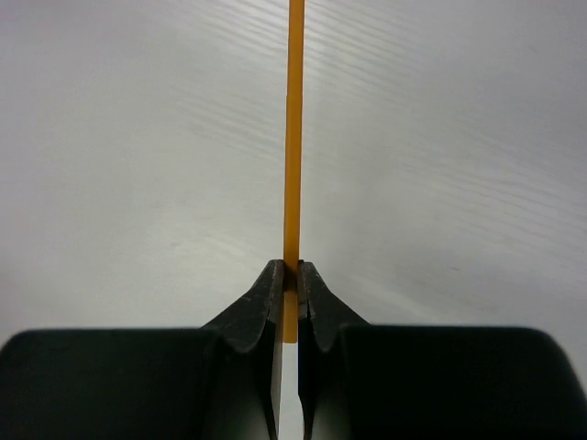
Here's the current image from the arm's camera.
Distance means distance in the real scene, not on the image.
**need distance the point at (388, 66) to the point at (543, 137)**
Around 7.5 cm.

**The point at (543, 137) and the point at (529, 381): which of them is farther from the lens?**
The point at (543, 137).

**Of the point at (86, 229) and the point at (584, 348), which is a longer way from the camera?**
The point at (86, 229).

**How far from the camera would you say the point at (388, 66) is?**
Around 16.1 cm.

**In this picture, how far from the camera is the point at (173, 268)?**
Around 20.1 cm.

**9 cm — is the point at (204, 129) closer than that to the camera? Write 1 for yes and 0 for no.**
0

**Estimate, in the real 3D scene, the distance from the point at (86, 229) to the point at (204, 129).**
Around 9.3 cm.

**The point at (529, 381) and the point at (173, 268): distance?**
Around 19.1 cm.

